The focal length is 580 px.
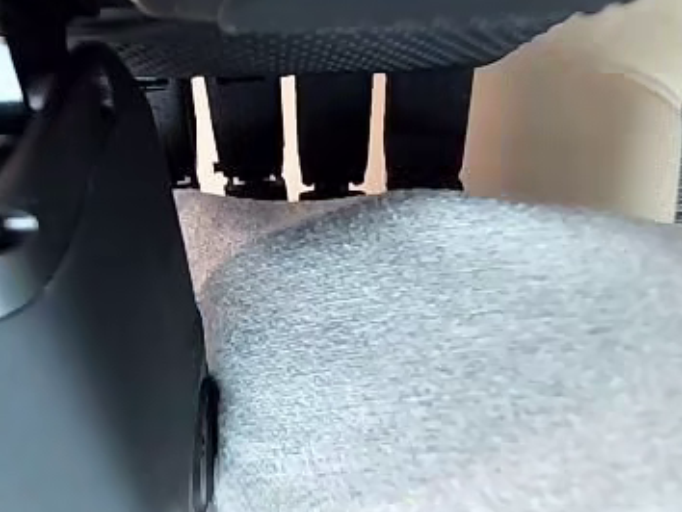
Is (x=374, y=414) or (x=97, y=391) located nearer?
(x=97, y=391)

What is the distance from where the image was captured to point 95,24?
6.7 cm

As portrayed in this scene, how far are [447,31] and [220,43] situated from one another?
0.033 meters

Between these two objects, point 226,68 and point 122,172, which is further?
point 226,68

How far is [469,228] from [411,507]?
4.5 centimetres

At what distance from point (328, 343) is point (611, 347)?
0.052 m

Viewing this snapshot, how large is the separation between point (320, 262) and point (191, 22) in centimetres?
4.4

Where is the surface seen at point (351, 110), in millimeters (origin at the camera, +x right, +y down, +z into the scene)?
(2, -31, 124)

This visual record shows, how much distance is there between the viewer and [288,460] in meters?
0.091

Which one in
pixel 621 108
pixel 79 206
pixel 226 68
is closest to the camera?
pixel 79 206

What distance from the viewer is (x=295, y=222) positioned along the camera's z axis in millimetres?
106

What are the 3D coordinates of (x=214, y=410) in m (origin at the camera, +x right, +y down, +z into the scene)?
(-0.020, 0.024, 0.089)

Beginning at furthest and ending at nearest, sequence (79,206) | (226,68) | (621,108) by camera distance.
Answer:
1. (621,108)
2. (226,68)
3. (79,206)

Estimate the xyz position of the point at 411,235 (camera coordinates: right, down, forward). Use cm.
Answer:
(1.2, -0.3, 10.0)

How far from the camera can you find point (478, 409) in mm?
98

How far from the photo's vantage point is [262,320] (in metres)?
0.095

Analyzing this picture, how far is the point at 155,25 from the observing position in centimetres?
7.4

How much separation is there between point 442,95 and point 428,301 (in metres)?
0.041

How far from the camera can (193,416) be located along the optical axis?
7.8cm

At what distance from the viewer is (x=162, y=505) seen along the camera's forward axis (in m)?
0.074

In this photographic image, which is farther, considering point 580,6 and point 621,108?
point 621,108

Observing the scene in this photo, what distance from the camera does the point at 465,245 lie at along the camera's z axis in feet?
0.333

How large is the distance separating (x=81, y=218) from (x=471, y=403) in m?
0.071
